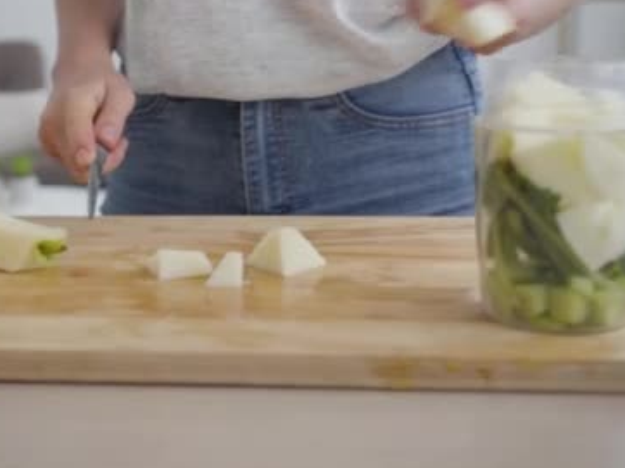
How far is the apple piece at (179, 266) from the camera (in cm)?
84.8
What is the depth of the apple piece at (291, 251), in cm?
85.7
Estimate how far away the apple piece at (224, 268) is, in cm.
82.8
